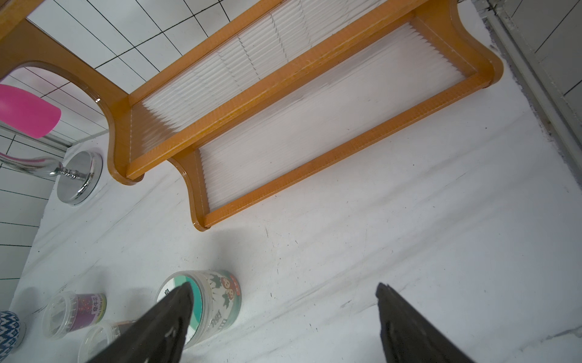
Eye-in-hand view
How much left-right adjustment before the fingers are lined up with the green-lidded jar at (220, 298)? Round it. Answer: 9 centimetres left
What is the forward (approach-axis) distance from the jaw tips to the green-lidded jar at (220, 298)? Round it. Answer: 12 centimetres
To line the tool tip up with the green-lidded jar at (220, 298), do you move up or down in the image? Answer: Down
